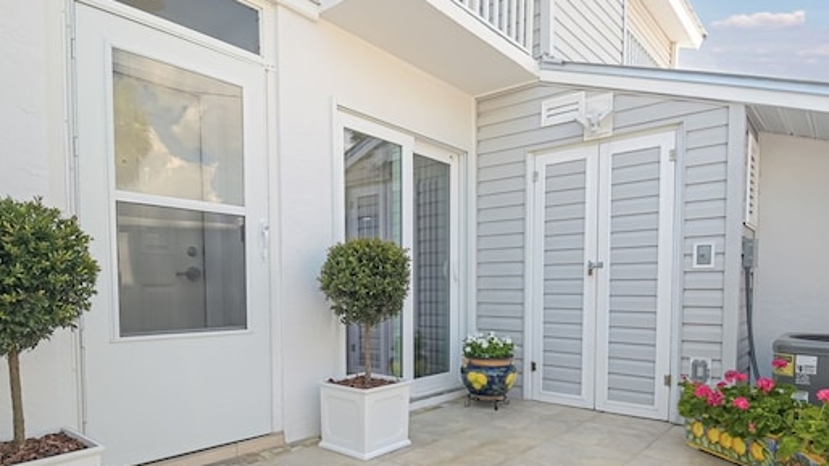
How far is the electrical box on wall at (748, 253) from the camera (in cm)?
346.5
